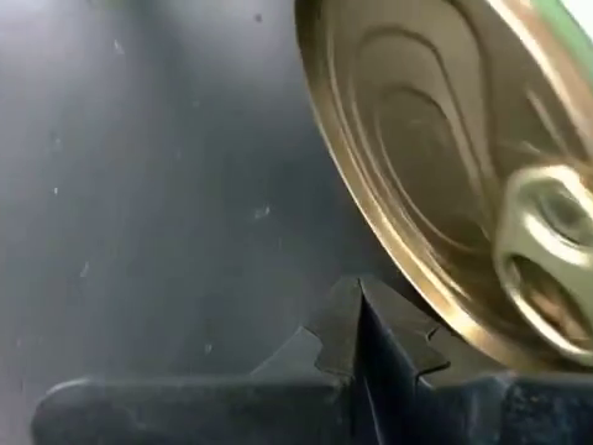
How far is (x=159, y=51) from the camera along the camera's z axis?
0.500 feet

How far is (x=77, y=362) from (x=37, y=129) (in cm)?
8.4

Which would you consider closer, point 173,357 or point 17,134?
point 173,357

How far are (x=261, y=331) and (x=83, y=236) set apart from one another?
0.215ft

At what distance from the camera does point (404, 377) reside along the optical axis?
2.53 inches

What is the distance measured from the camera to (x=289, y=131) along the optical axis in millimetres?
134

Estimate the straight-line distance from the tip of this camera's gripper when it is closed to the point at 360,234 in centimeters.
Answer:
2.0

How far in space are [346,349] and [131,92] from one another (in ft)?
0.414

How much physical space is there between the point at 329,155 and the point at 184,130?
0.051 m

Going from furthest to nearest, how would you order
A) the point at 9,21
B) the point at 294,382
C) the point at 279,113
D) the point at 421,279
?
1. the point at 9,21
2. the point at 279,113
3. the point at 421,279
4. the point at 294,382

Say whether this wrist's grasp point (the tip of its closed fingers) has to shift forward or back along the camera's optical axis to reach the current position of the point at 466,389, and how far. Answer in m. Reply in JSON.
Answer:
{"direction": "back", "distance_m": 0.064}

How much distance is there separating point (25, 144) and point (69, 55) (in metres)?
0.039

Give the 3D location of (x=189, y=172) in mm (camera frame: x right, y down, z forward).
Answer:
(-35, -16, 134)

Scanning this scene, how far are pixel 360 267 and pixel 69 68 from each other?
131mm

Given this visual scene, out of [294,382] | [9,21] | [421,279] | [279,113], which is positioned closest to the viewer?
[294,382]

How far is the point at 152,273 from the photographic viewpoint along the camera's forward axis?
12.6 cm

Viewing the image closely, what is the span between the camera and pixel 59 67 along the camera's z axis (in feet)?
0.513

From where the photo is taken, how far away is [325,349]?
6.5 cm

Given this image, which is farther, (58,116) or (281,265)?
(58,116)

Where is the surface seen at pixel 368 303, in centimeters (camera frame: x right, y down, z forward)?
(1.6, 1.8, 8.6)

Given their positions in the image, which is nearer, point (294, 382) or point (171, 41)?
point (294, 382)

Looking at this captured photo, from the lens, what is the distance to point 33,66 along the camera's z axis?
0.519 feet

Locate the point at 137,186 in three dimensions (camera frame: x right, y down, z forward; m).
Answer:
(-0.052, -0.012, 0.135)

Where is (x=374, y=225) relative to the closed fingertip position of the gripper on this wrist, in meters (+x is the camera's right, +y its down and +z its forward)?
(0.005, -0.019, 0.006)

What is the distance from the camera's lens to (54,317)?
12.5 cm

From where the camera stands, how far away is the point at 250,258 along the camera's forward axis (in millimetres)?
123
